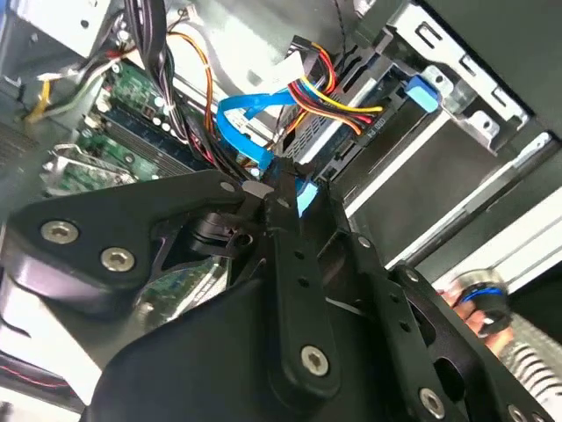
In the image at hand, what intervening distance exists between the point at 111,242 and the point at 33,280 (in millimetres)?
14

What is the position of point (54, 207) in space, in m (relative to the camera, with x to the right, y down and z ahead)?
(-0.046, 0.000, 0.071)

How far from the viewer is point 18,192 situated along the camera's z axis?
295mm

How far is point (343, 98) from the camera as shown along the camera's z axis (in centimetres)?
19.6

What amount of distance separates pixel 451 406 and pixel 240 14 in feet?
1.00

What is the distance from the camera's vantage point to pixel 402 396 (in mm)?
65

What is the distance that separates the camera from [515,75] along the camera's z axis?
0.15 metres

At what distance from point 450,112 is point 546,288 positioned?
2.241ft

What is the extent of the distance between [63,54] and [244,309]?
0.713 ft

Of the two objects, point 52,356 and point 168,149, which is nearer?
point 52,356

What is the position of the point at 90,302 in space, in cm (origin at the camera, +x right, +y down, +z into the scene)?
(-3.5, 1.7, 6.4)

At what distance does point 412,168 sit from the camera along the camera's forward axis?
0.931ft

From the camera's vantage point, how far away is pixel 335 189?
0.15 m

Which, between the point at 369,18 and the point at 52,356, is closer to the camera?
the point at 52,356

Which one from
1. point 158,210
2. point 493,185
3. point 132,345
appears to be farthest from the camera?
point 493,185

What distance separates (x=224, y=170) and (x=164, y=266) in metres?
0.18

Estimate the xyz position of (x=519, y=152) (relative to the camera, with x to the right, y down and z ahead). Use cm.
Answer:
(11.8, -2.8, 16.9)

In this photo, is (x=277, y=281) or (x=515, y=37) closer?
(x=277, y=281)

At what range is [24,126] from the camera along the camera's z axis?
30.6 cm

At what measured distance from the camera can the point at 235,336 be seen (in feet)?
0.22

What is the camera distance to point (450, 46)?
0.473ft

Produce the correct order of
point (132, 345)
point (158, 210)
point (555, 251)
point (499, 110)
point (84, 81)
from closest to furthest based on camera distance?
point (132, 345), point (158, 210), point (499, 110), point (84, 81), point (555, 251)

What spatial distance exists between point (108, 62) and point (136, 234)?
27.0 centimetres
